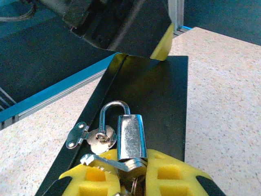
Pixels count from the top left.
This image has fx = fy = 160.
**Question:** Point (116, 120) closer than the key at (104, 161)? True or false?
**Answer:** False

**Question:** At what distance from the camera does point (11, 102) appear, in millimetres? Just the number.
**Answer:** 487

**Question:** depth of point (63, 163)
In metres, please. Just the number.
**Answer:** 0.111

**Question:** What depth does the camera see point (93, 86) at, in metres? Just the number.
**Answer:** 0.456

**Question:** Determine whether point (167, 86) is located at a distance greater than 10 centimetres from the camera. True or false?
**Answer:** True

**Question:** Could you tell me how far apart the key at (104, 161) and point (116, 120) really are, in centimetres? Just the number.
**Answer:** 7.0

